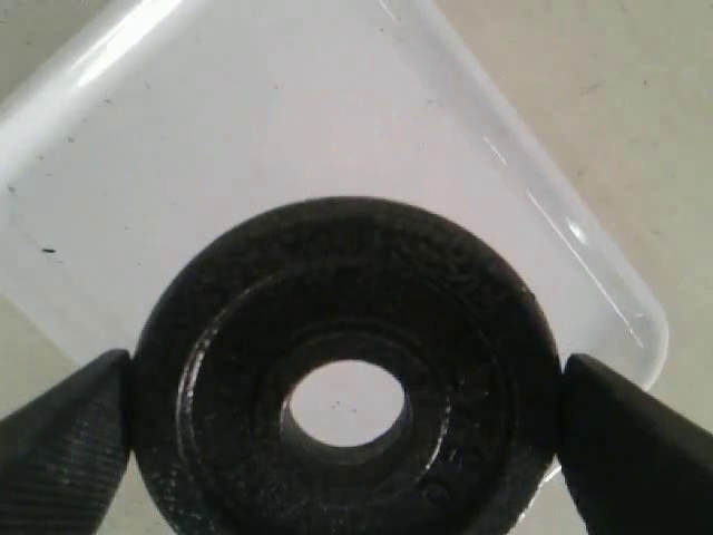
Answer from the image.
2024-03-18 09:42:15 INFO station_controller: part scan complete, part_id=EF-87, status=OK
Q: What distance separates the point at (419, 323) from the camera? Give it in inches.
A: roughly 3.8in
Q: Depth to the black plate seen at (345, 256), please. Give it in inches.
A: roughly 3.7in
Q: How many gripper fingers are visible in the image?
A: Two.
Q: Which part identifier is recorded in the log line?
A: EF-87
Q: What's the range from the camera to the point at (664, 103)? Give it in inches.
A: roughly 9.4in
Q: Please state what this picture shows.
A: The picture shows a black ring-shaped disc between two dark gripper fingers, above a speckled white tray on a beige surface.
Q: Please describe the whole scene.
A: A thick black disc with a round hole through its centre is positioned between two dark gripper fingers. Behind it is a white, shallow tray with rounded corners and small dark specks scattered on it. The tray rests on a pale beige surface.
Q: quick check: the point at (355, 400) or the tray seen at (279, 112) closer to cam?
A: the point at (355, 400)
